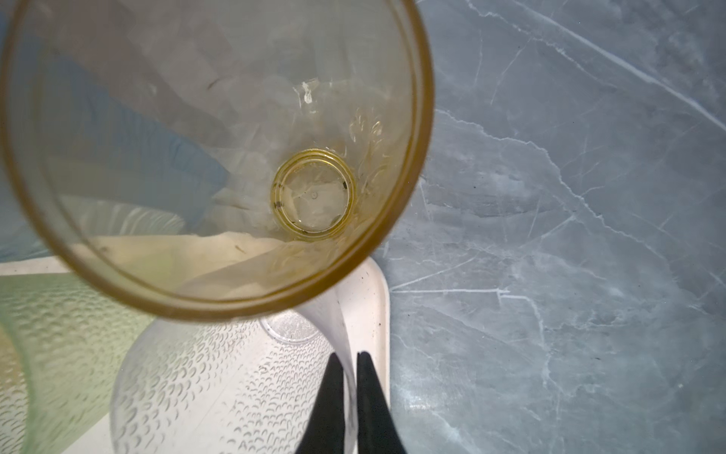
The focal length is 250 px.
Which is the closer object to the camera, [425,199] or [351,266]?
[351,266]

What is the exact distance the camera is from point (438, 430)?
180 mm

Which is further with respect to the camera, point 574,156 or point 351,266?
point 574,156

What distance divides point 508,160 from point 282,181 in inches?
6.65

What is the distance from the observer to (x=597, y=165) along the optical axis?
193 mm

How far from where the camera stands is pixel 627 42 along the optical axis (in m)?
0.199

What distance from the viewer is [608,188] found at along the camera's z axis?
0.192 meters

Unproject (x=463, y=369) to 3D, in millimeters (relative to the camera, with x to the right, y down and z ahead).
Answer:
(78, 101, 182)

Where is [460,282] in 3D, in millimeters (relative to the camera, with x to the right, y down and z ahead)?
(77, 43, 186)

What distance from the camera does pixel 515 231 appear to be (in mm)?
189

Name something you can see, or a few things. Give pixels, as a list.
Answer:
- clear dimpled tumbler [188,385]

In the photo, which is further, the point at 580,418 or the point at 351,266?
the point at 580,418

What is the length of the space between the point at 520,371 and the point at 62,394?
24.5 cm

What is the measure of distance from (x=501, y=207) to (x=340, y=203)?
0.120 m

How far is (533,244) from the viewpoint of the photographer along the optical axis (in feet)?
0.619

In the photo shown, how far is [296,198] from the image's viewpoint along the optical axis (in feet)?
0.610

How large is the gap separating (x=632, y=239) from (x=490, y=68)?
16.0cm

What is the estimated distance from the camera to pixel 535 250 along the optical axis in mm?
188
